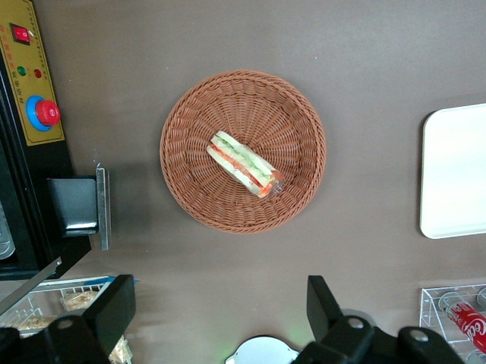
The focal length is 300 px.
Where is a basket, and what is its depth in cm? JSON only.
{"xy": [190, 189], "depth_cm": 56.8}
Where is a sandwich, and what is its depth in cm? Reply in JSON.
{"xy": [245, 163], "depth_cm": 48.1}
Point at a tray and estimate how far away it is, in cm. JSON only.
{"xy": [456, 171], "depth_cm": 57.4}
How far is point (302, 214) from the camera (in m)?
0.611
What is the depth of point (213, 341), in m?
0.712
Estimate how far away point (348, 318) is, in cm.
10.7
